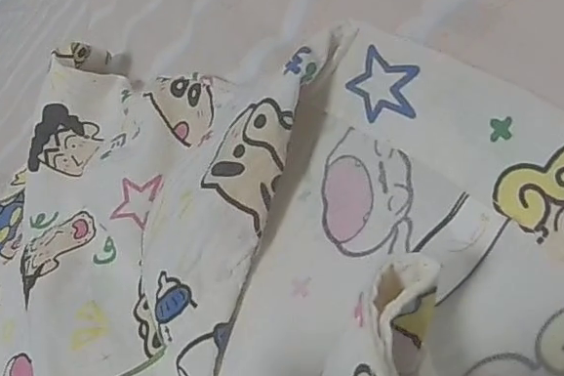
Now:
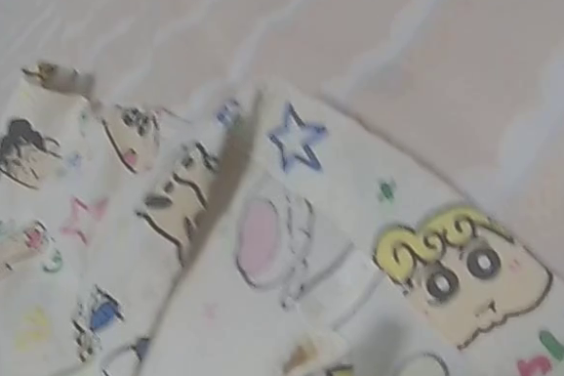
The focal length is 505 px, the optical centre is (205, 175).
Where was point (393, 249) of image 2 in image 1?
[519, 192]
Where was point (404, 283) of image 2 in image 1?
[537, 230]
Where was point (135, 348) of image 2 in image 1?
[213, 336]
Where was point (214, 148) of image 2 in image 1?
[288, 103]
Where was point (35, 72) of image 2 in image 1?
[68, 54]
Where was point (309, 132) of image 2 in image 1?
[398, 75]
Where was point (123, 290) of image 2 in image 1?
[193, 273]
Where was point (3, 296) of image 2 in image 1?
[52, 293]
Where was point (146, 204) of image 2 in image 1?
[214, 173]
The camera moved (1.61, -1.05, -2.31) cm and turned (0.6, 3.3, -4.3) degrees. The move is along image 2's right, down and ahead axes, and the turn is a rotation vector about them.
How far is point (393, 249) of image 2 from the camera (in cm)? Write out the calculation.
In image 1: (519, 192)
Lens distortion: too large to triangulate
Depth by eye ≈ 14.2 cm
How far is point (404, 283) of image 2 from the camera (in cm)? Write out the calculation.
In image 1: (537, 230)
Lens distortion: too large to triangulate
Depth by eye ≈ 13.6 cm
